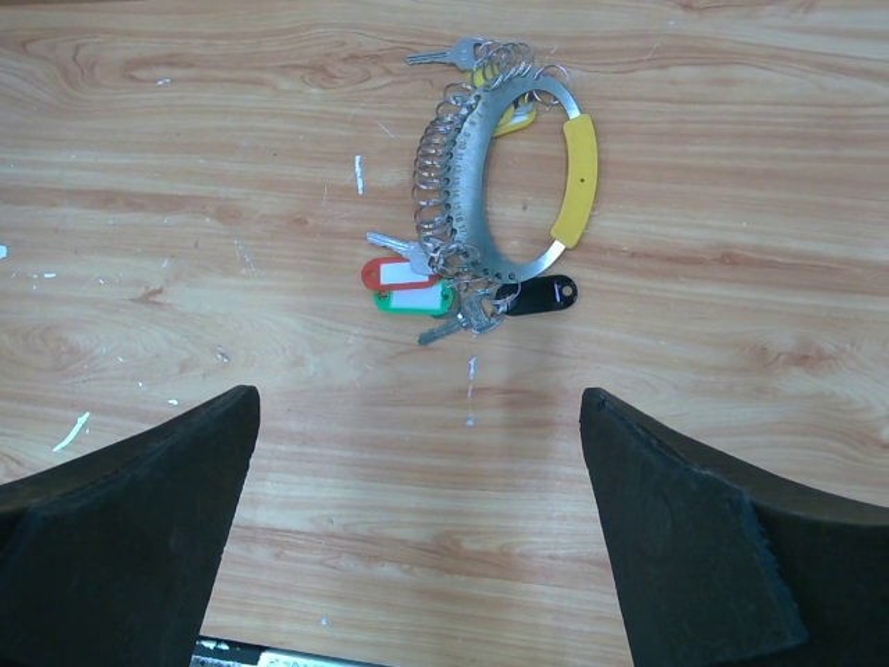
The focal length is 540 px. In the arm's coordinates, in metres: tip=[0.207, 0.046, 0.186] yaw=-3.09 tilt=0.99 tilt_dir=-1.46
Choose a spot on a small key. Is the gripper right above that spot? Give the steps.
Small key: pixel (411, 250)
Going straight down, the gripper lands at: (454, 397)
Error right in the picture ≈ -0.026 m
Error up in the picture ≈ 0.090 m
Picture right, in the arm's axes = (cos(yaw), sin(yaw)) = (cos(-3.09), sin(-3.09)) = (-0.999, -0.052)
Picture up, in the arm's axes = (-sin(yaw), cos(yaw)) = (0.052, -0.999)
Move = error right × picture right + error up × picture up = -0.026 × (-0.999, -0.052) + 0.090 × (0.052, -0.999) = (0.031, -0.089) m
New position = tip + move = (0.207, 0.046) + (0.031, -0.089) = (0.238, -0.043) m
Length of the move = √(0.031² + (-0.089)²) = 0.094 m
Lined up (within 0.02 m)? 0.094 ≥ 0.02, so no
